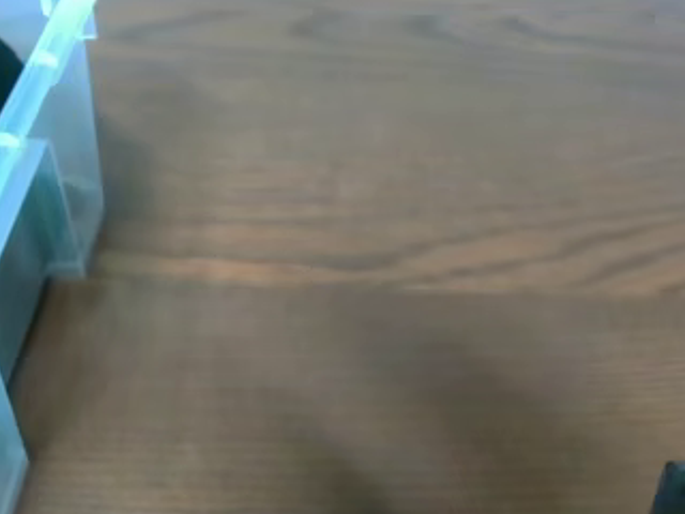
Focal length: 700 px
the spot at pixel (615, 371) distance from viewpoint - 34.1cm.
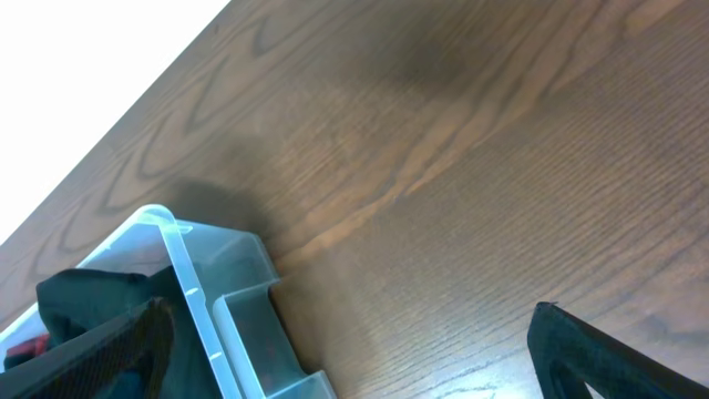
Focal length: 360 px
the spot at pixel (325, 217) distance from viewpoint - 37.6cm.
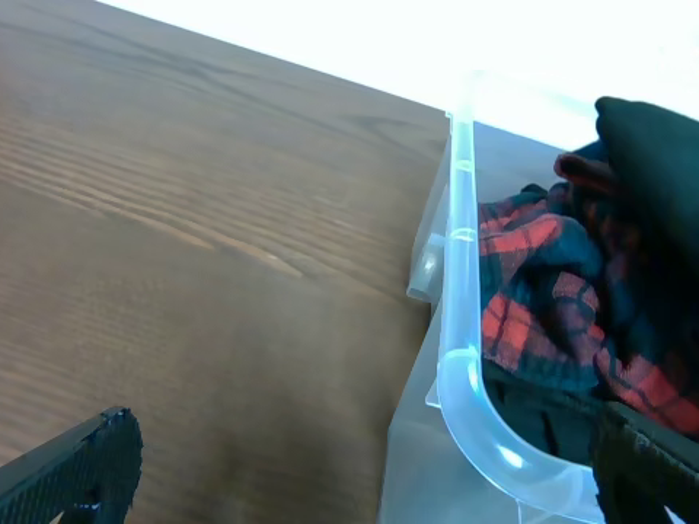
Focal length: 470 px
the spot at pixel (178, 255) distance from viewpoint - 30.8cm.
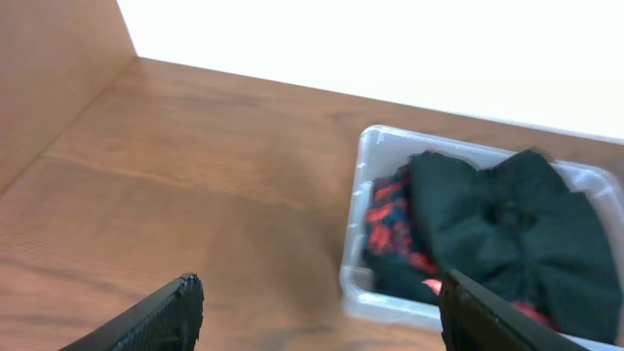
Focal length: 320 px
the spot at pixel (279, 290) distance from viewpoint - 46.9cm.
